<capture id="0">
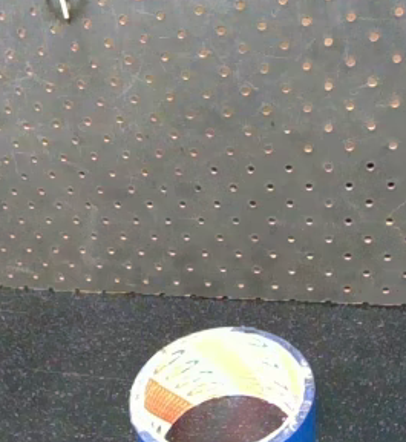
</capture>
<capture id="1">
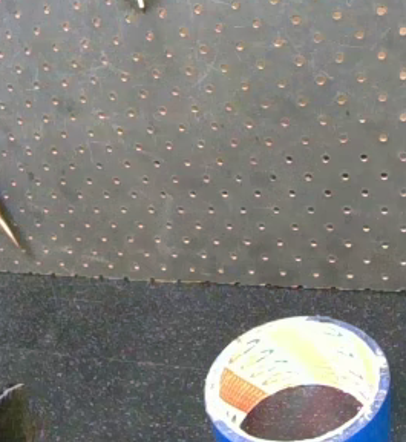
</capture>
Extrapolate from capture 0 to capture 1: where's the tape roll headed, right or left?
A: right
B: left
A
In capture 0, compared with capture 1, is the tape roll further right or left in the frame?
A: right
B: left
B
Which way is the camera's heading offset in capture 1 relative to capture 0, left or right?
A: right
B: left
B
